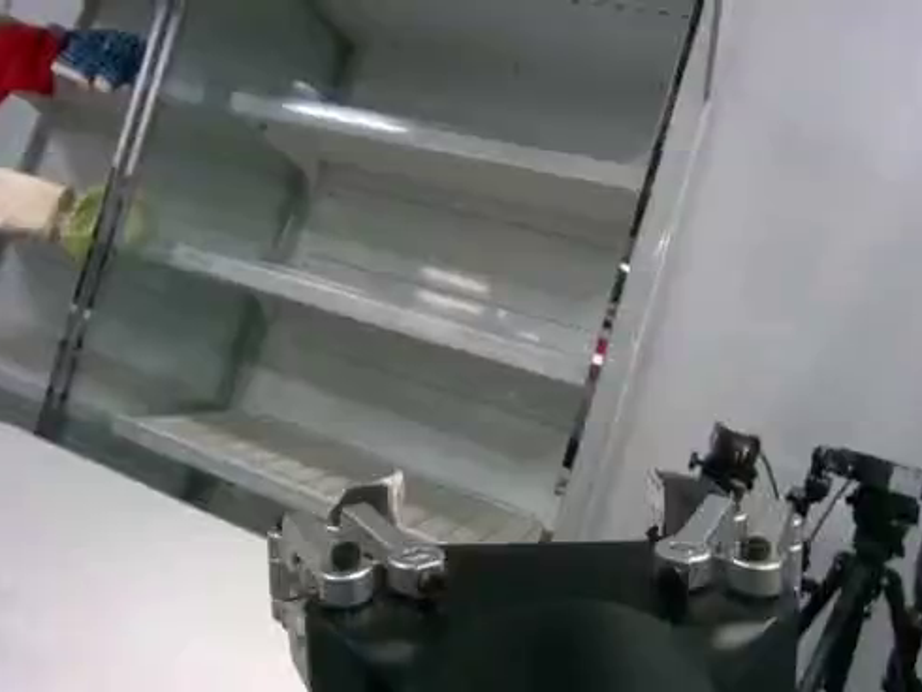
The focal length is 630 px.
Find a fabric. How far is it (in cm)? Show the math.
Position in the image: (25, 202)
Edges: (16, 234), (32, 176)
Size in pixels = √((32 − 16)² + (234 − 176)²) = 60 px
True size ≈ 13.8 cm
Distance from the camera = focal length × true size ÷ size in pixels = 630 × 13.8 ÷ 60 = 144.9 cm
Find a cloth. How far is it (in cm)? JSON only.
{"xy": [15, 53], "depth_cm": 142.9}
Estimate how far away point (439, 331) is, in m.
1.086
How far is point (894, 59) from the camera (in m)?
1.453
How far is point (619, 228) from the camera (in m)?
1.356
